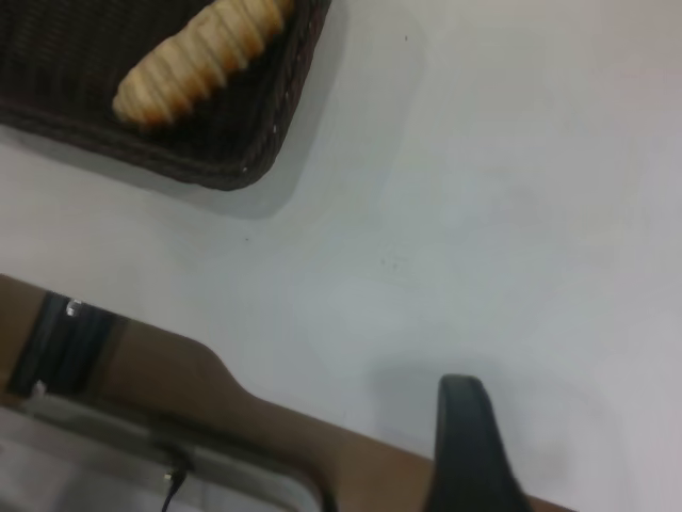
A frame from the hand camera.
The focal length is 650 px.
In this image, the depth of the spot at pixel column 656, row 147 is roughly 19.6 inches.
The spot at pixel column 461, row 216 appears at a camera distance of 19.5 inches.
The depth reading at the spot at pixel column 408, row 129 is 19.8 inches.
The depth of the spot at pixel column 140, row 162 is 16.1 inches.
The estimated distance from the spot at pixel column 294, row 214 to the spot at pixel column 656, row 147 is 11.0 inches.
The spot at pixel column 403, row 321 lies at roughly 19.1 inches from the camera.
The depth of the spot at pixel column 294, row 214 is 19.6 inches.
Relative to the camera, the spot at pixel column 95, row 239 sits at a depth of 19.7 inches.
